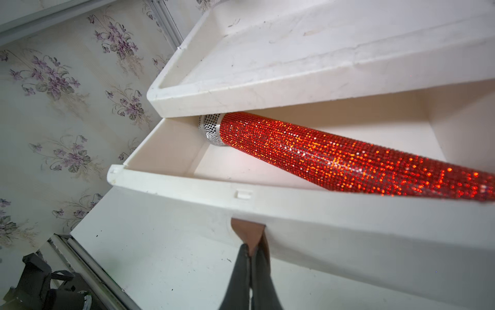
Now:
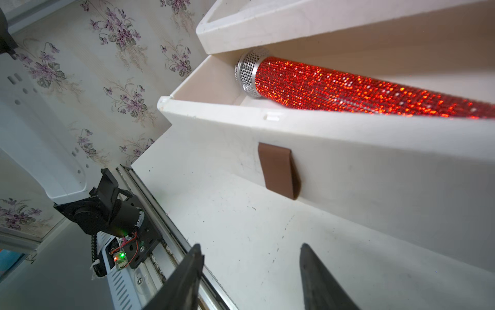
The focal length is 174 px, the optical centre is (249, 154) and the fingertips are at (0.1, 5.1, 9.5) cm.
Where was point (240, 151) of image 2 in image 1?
[211, 221]
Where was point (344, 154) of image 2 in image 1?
[319, 231]
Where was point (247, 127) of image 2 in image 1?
[218, 207]
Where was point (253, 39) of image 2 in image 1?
[209, 108]
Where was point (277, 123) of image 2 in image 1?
[249, 202]
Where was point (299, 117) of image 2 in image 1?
[271, 196]
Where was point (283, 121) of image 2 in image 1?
[255, 200]
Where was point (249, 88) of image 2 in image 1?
[213, 136]
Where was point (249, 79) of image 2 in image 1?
[213, 128]
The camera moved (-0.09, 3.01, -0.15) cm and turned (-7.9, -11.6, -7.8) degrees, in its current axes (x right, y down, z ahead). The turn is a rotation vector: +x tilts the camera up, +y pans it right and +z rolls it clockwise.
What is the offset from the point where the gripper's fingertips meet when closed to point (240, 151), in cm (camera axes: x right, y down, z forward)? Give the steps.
In image 1: (211, 221)
Lens distortion: small, but non-square pixels can throw off triangulation
Depth by eye ≈ 12.8 cm
Right of the camera = (x - centre x) · depth / focal length = (240 - 249) · 12.8 / 174 = -0.7 cm
Down from the camera = (y - centre y) · depth / focal length = (151 - 154) · 12.8 / 174 = -0.2 cm
From the fingertips = (right, down, depth) - fingertips = (-0.7, -0.2, 12.8) - (0.1, 5.1, 9.5) = (-0.8, -5.3, 3.3) cm
Between the fingers? no
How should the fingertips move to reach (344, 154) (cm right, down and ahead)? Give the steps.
In image 1: (319, 231)
Lens distortion: small
Corrected for the turn = (319, 231) rotated by (7.9, 11.6, 7.8) degrees = (348, 221)
Shift in y = 221 - 154 = 67 px
Pixels from centre = 221 - 154 = 67 px
Depth = (focal length · move down - pixels from centre · move ahead) / shift = (174 · 3.01 - 67 · (-0.15)) / 67 = (523.74 - (-10.05)) / 67 = 533.79 / 67 = 8.0 cm
Right of the camera = (x - centre x) · depth / focal length = (344 - 249) · 8.0 / 174 = 4.4 cm
Down from the camera = (y - centre y) · depth / focal length = (154 - 154) · 8.0 / 174 = 0.0 cm
From the fingertips = (right, down, depth) - fingertips = (4.4, 0.0, 8.0) - (0.1, 5.1, 9.5) = (4.3, -5.1, -1.5) cm
Between the fingers? no
